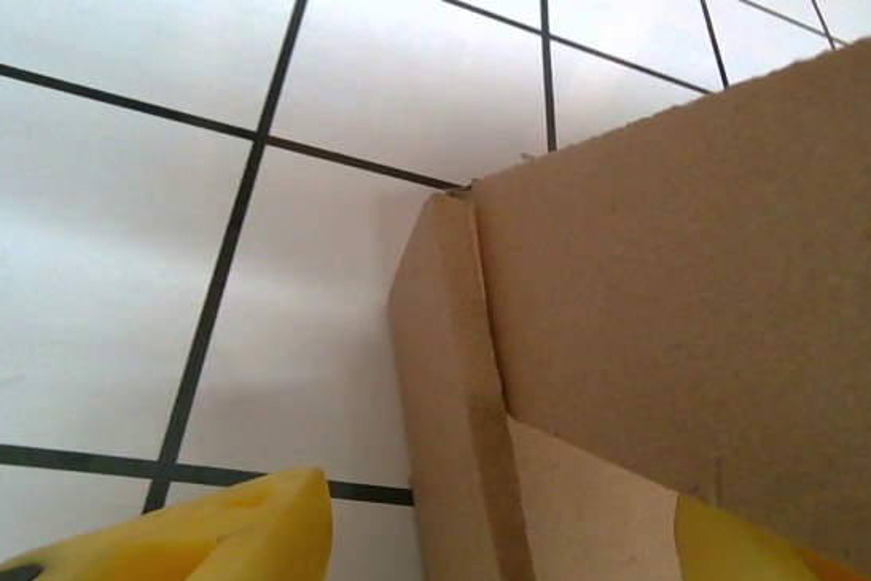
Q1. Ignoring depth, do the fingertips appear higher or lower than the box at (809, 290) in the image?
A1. Lower.

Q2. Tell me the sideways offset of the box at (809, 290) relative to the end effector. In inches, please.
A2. Right: 1.1 inches.

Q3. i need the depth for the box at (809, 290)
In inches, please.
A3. 2.3 inches.

